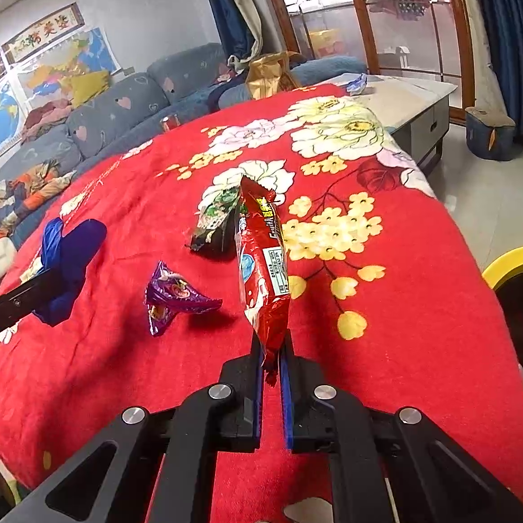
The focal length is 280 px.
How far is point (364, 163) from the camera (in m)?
0.246
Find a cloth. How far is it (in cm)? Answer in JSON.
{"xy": [386, 334], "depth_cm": 13.8}
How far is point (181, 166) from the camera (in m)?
0.391
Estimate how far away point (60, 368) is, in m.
0.188
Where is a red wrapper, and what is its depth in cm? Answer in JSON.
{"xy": [264, 262], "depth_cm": 12.0}
